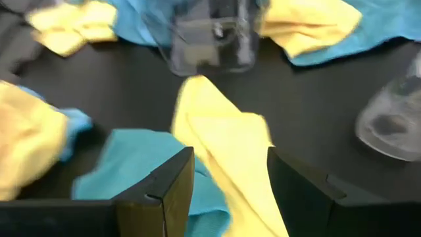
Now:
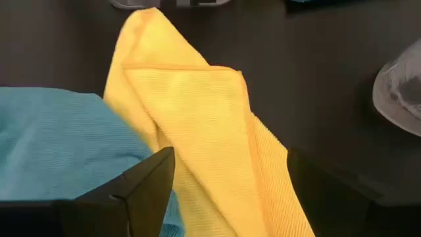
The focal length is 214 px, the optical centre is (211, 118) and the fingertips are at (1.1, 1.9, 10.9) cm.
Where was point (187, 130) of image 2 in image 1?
[229, 155]
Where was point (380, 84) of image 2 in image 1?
[359, 123]
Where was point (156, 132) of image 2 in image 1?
[209, 158]
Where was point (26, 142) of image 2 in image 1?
[130, 164]
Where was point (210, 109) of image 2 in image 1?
[244, 142]
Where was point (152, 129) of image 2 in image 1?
[207, 156]
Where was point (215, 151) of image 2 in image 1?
[248, 169]
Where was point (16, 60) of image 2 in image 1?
[114, 112]
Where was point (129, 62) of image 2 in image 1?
[189, 112]
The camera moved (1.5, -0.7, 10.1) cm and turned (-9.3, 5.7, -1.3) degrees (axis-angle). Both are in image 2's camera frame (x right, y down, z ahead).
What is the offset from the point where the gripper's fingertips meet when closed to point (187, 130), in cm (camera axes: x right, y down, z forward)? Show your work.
In image 1: (229, 155)
Lens distortion: small
Without the rotation = (229, 155) rotated by (9.3, -5.7, 1.3) degrees = (207, 120)
Disparity in x = 207 - 187 = 20 px
Pixels from centre = 207 - 211 = -4 px
Depth = (focal length · move right - pixels from centre · move ahead) / disparity = (214 · 1.5 - (-4) · 10.1) / 20 = (321 - (-40.4)) / 20 = 361.4 / 20 = 18.1 cm
Right of the camera = (x - centre x) · depth / focal length = (187 - 211) · 18.1 / 214 = -2.0 cm
Down from the camera = (y - centre y) · depth / focal length = (130 - 118) · 18.1 / 214 = 1.0 cm
From the fingertips = (right, down, depth) - fingertips = (-2.0, 1.0, 18.1) - (1.1, 1.9, 10.9) = (-3.1, -0.9, 7.2) cm
Between the fingers? no
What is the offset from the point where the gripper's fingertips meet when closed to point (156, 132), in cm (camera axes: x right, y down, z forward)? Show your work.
In image 1: (209, 158)
Lens distortion: small
Without the rotation = (209, 158) rotated by (9.3, -5.7, 1.3) degrees = (187, 123)
Disparity in x = 187 - 156 = 31 px
Pixels from centre = 187 - 211 = -24 px
Depth = (focal length · move right - pixels from centre · move ahead) / disparity = (214 · 1.5 - (-24) · 10.1) / 31 = (321 - (-242.4)) / 31 = 563.4 / 31 = 18.2 cm
Right of the camera = (x - centre x) · depth / focal length = (156 - 211) · 18.2 / 214 = -4.7 cm
Down from the camera = (y - centre y) · depth / focal length = (132 - 118) · 18.2 / 214 = 1.2 cm
From the fingertips = (right, down, depth) - fingertips = (-4.7, 1.2, 18.2) - (1.1, 1.9, 10.9) = (-5.8, -0.7, 7.3) cm
Between the fingers? no
